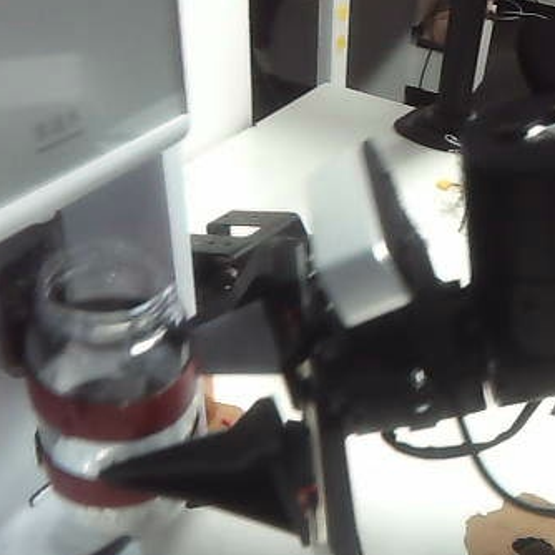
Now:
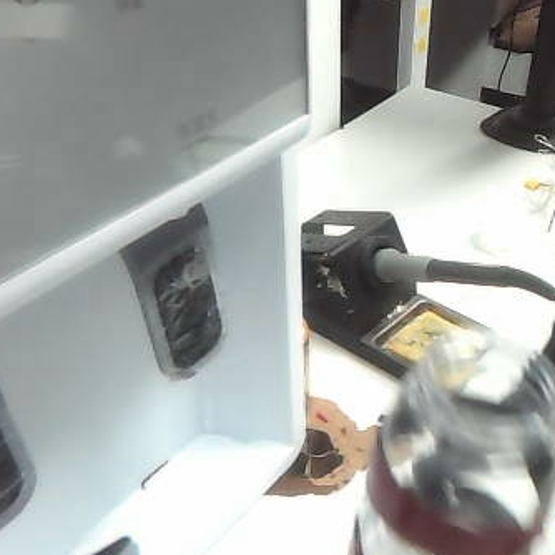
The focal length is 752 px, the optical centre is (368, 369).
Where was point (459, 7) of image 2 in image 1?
[380, 5]
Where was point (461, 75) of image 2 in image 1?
[382, 73]
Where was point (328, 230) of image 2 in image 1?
[234, 231]
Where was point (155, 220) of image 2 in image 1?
[11, 226]
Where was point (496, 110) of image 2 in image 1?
[409, 109]
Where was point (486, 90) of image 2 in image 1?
[409, 88]
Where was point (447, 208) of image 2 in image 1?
hidden
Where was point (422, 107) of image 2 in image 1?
[335, 105]
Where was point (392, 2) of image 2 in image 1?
out of view
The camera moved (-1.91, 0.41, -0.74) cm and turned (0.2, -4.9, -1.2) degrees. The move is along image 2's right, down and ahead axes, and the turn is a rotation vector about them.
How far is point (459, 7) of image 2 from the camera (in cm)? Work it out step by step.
In image 1: (380, 5)
Lens distortion: small
With the camera's turn undone = (380, 5) rotated by (-0.2, 4.9, 1.2) degrees = (452, 7)
Disparity in x = 452 - 459 = -7 px, too small to triangulate
Estimated depth ≈ 212.0 cm
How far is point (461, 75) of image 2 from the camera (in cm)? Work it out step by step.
In image 1: (382, 73)
Lens distortion: small
With the camera's turn undone = (382, 73) rotated by (-0.2, 4.9, 1.2) degrees = (453, 75)
Disparity in x = 453 - 461 = -8 px, too small to triangulate
Estimated depth ≈ 228.6 cm
